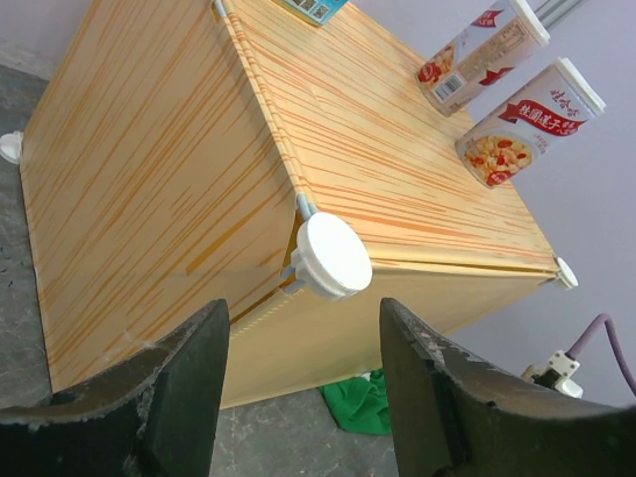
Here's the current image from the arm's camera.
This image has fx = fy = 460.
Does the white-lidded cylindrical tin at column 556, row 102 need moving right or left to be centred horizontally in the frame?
Left
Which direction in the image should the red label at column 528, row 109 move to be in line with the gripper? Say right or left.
Left
